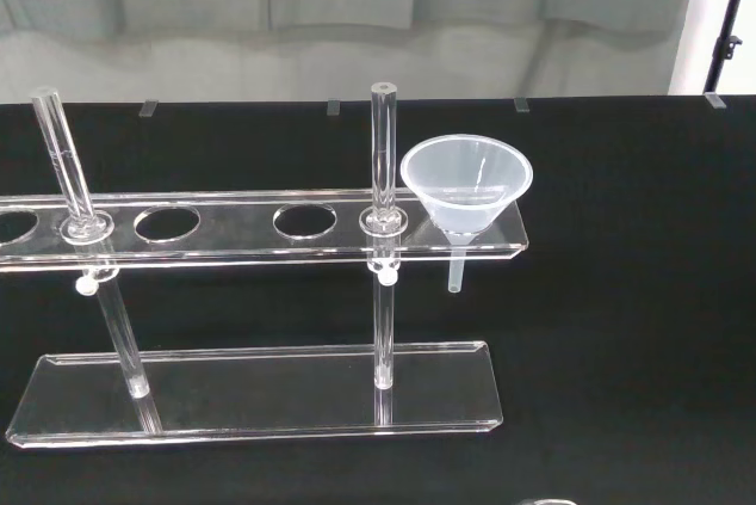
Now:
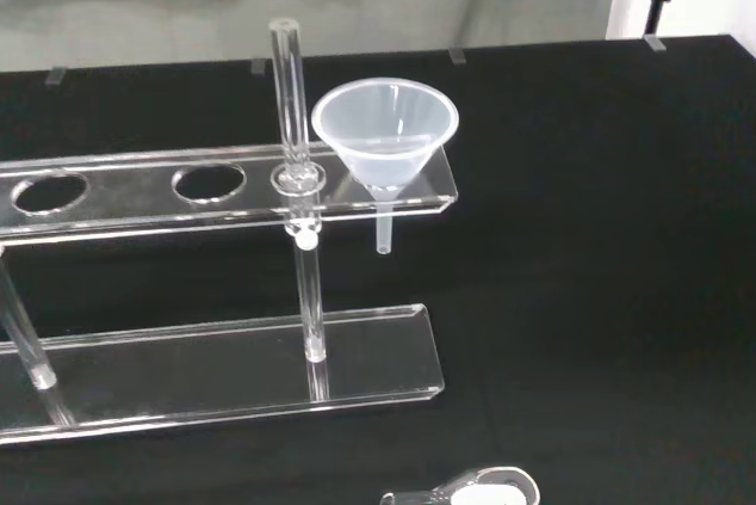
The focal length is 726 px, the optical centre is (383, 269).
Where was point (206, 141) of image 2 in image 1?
[285, 176]
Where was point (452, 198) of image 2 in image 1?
[523, 247]
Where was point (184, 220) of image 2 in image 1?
[281, 254]
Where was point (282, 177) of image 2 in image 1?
[368, 219]
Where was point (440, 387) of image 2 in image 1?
[499, 420]
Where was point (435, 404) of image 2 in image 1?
[493, 435]
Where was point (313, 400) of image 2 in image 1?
[377, 424]
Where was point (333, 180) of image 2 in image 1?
[413, 223]
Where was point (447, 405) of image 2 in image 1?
[504, 437]
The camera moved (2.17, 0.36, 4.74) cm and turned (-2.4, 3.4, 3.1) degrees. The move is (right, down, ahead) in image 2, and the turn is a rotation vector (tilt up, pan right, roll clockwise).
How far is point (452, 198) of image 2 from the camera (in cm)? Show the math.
Match in image 1: (523, 247)
Lens distortion: small
Corrected for the turn = (523, 247) rotated by (2.4, -3.4, -3.1) degrees = (477, 211)
Shift in x = 477 - 452 = 25 px
Pixels from centre = 477 - 383 = 94 px
Depth = (focal length · move right - pixels from centre · move ahead) / shift = (726 · 2.17 - 94 · 4.74) / 25 = (1575.42 - 445.56) / 25 = 1129.86 / 25 = 45.2 cm
